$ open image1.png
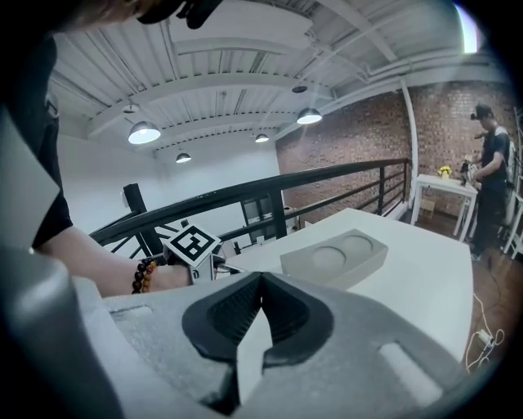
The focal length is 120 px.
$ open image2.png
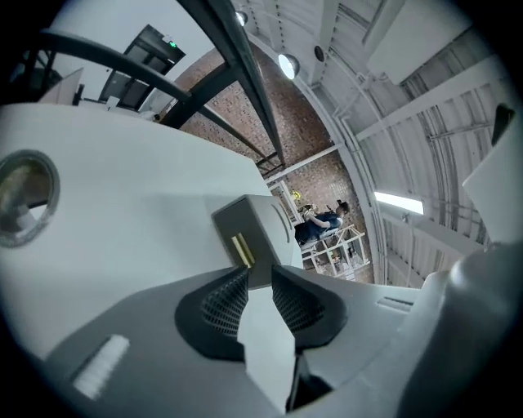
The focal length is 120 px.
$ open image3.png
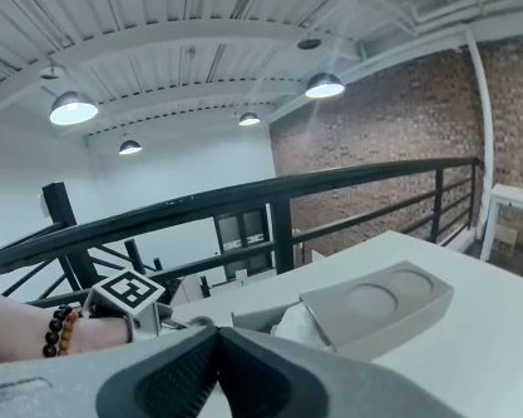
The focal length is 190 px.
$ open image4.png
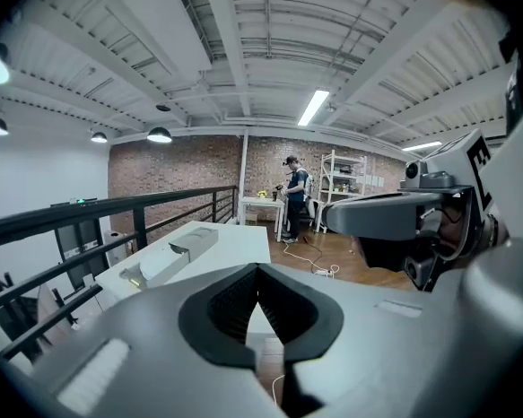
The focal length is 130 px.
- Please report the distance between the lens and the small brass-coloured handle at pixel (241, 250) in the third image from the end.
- roughly 0.14 m
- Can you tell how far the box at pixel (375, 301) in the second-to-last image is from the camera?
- roughly 0.25 m
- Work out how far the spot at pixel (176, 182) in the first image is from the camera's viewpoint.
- roughly 4.38 m
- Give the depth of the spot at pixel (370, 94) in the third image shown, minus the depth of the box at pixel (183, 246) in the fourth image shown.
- 2.49 m
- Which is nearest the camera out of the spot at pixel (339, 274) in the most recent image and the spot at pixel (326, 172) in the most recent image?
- the spot at pixel (339, 274) in the most recent image
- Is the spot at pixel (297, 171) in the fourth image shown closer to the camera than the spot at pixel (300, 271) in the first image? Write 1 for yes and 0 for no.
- 0
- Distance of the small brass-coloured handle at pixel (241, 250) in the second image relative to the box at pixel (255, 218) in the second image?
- roughly 0.04 m
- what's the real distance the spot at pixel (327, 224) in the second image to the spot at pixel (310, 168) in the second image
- roughly 1.67 m
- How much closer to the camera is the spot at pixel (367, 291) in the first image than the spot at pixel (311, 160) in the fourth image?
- 3.15 m
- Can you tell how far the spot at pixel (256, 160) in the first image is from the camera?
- roughly 5.45 m
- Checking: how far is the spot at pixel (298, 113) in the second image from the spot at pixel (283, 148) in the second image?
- roughly 1.07 m
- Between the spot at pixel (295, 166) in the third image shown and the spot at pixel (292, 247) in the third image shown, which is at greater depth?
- the spot at pixel (295, 166) in the third image shown
